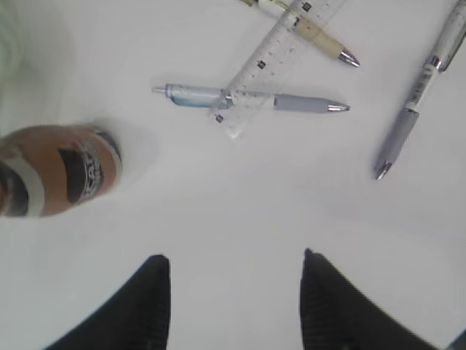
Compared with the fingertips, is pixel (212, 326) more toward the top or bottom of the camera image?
bottom
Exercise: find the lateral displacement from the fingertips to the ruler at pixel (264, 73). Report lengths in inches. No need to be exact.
right 1
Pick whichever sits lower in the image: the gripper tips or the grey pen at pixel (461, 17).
the gripper tips
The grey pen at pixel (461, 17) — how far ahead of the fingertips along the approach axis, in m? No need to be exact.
0.21
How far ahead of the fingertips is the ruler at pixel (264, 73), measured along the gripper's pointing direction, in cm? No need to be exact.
22
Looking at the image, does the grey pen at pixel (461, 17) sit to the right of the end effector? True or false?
true
